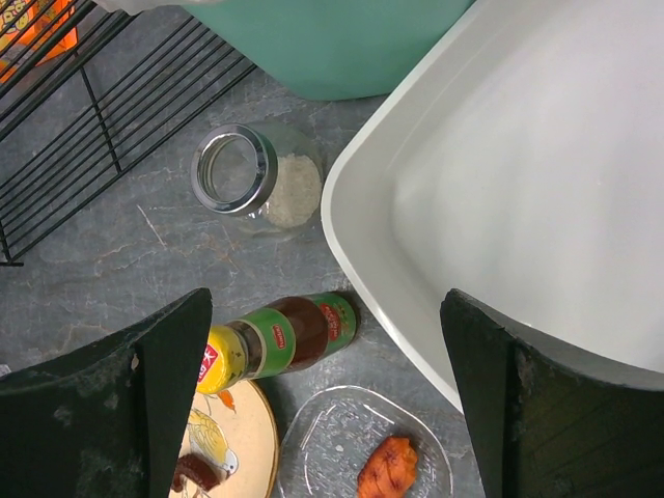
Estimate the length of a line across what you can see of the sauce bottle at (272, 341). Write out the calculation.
Physical span ≈ 4.0 cm
Edge pixels: (263, 308), (281, 371)
Apparent span = √((281 - 263)² + (371 - 308)²) = 66 px
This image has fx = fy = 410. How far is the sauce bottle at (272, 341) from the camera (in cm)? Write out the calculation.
Depth = focal length × physical span / apparent span = 410 × 4.0 / 66 = 24.8 cm
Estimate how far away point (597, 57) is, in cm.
30.8
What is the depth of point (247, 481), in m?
0.383
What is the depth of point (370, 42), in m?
0.266
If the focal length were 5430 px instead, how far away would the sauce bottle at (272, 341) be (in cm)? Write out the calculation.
Depth = focal length × physical span / apparent span = 5430 × 4.0 / 66 = 329.1 cm
